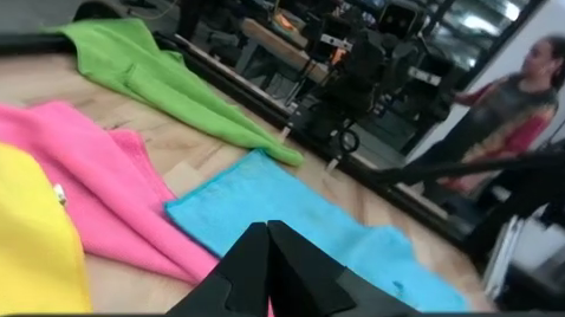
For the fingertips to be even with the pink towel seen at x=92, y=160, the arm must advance twenty-one centimetres.
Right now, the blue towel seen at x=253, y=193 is thirty-six centimetres from the gripper tips.
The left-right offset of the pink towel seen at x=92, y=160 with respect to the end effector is thirteen centimetres left.
